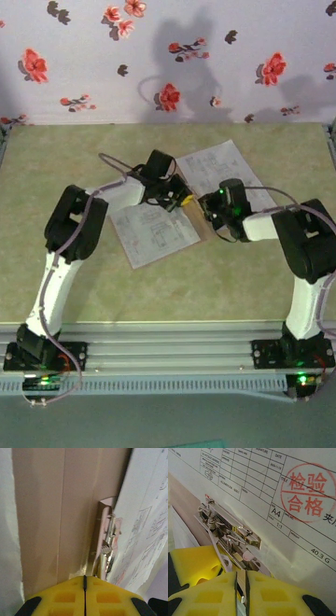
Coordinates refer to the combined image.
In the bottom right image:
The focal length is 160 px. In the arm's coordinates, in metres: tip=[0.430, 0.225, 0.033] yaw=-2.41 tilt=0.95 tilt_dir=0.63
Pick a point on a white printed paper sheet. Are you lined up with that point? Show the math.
White printed paper sheet: at (313, 460)
Going straight down, the gripper lands at: (259, 570)
Gap right in the image ≈ 0.025 m
Gap up in the image ≈ 0.064 m
Image right, in the arm's axes = (cos(yaw), sin(yaw)) = (cos(-2.41), sin(-2.41)) = (-0.744, -0.668)
Image up, in the arm's axes = (-sin(yaw), cos(yaw)) = (0.668, -0.744)
Move = gap right × image right + gap up × image up = 0.025 × (-0.744, -0.668) + 0.064 × (0.668, -0.744) = (0.024, -0.064) m
New position = tip + move = (0.430, 0.225) + (0.024, -0.064) = (0.454, 0.161) m
Distance to move = √(0.024² + (-0.064)²) = 0.068 m
Lined up (within 0.02 m)? 0.068 ≥ 0.02, so no
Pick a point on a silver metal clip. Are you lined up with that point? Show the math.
Silver metal clip: at (227, 529)
Going straight down, the gripper lands at: (259, 570)
Gap right in the image ≈ -0.031 m
Gap up in the image ≈ 0.016 m
Image right, in the arm's axes = (cos(yaw), sin(yaw)) = (cos(-2.41), sin(-2.41)) = (-0.744, -0.668)
Image up, in the arm's axes = (-sin(yaw), cos(yaw)) = (0.668, -0.744)
Move = gap right × image right + gap up × image up = -0.031 × (-0.744, -0.668) + 0.016 × (0.668, -0.744) = (0.034, 0.009) m
New position = tip + move = (0.430, 0.225) + (0.034, 0.009) = (0.464, 0.234) m
Distance to move = √(0.034² + 0.009²) = 0.035 m
Lined up (within 0.02 m)? 0.035 ≥ 0.02, so no
